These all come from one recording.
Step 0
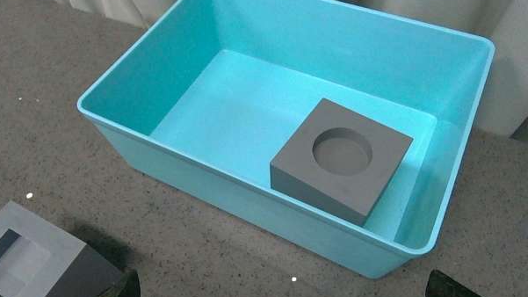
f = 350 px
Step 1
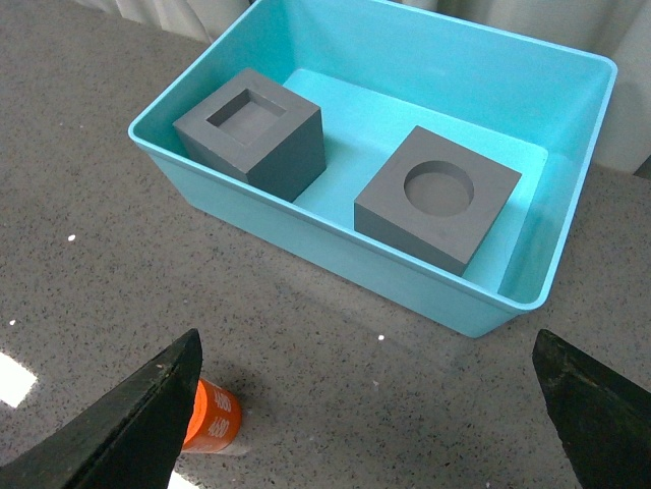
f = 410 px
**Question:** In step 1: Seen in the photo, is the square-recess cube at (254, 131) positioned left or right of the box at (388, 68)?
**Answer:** left

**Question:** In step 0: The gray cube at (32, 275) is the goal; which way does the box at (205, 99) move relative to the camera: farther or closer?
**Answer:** closer

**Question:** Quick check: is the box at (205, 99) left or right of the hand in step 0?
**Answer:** left

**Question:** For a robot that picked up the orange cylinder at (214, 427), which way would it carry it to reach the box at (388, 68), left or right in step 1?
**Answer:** right

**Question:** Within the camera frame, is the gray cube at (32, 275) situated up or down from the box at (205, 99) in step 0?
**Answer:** down

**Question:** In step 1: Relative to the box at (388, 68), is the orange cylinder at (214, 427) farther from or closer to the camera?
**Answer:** closer

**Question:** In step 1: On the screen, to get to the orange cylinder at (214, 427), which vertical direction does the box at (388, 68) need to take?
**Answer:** down

